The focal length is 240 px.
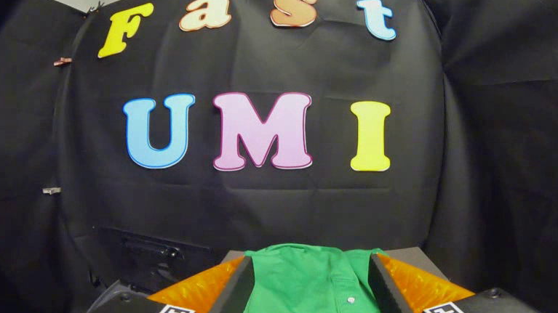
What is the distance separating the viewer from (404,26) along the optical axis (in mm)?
823

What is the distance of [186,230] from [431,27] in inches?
58.42

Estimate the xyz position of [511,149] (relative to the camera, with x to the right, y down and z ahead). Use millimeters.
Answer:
(738, -31, 492)

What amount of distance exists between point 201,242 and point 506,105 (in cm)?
124.1

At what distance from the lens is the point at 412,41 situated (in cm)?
81.4

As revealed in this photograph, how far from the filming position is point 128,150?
82.0 centimetres

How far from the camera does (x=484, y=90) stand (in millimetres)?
581

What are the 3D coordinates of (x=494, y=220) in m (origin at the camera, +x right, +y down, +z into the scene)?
(0.740, 0.263, 0.548)

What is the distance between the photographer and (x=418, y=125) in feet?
2.687

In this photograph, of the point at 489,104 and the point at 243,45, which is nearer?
the point at 489,104

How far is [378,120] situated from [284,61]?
0.443 metres

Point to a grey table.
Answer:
(417, 259)

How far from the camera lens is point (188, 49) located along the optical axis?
822 millimetres

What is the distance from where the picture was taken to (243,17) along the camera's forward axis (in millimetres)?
825

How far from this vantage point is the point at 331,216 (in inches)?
33.37

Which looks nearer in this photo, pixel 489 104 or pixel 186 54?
pixel 489 104

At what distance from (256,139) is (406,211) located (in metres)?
0.672
